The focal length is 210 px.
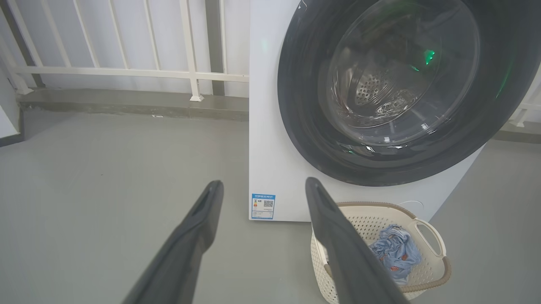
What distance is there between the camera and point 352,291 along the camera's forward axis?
0.062 metres

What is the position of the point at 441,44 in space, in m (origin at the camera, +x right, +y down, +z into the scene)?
(0.338, -0.202, 0.400)

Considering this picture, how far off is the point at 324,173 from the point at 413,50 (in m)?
0.315

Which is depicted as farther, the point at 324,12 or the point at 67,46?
the point at 67,46

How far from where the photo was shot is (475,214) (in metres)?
0.727

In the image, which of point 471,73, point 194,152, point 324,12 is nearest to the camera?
point 324,12

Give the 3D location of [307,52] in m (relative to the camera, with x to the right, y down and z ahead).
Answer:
(0.064, -0.161, 0.358)

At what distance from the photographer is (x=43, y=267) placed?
467mm

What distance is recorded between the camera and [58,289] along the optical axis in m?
0.431

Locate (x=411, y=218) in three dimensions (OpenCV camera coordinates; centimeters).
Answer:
(36.9, 18.8, 53.7)

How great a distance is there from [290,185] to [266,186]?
0.205 ft

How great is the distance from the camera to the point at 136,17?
0.982 m

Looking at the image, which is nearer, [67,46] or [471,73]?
[471,73]

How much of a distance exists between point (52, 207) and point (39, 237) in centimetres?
11.2

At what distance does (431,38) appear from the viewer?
15.62 inches

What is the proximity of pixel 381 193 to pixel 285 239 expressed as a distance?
0.298 metres

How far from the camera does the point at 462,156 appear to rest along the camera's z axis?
0.455m

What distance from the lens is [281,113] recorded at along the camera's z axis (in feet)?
1.361

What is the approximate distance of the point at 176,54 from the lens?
1.088 metres

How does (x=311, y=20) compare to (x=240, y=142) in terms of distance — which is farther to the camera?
(x=240, y=142)

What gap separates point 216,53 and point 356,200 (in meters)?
0.957

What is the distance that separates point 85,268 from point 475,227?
45.61 inches

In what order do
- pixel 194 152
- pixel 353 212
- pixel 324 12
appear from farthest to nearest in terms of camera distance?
pixel 194 152 > pixel 353 212 > pixel 324 12
